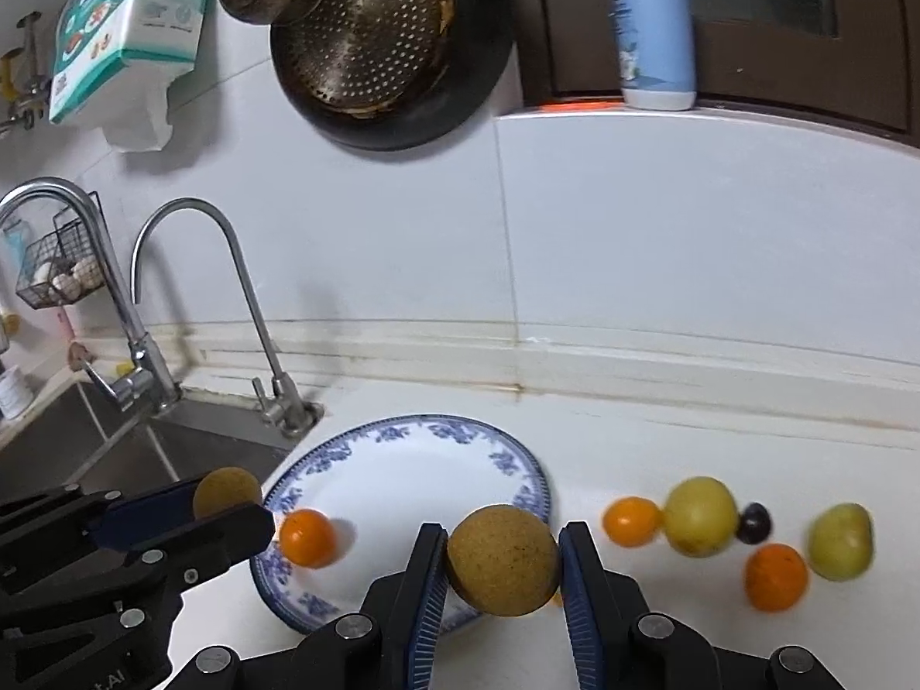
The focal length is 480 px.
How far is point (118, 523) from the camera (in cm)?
12.6
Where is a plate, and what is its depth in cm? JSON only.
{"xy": [386, 478], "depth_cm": 36.5}
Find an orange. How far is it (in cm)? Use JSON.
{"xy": [777, 576], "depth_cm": 22.1}
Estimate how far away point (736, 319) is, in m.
0.360
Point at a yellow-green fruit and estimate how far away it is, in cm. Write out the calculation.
Location: (502, 561)
Endpoints: (502, 505), (502, 616)
Apparent span = 616 - 505 = 111 px
True span ~ 2.7 cm
Depth = focal length * true span / apparent span = 480 * 2.7 / 111 = 11.7 cm
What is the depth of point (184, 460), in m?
0.449
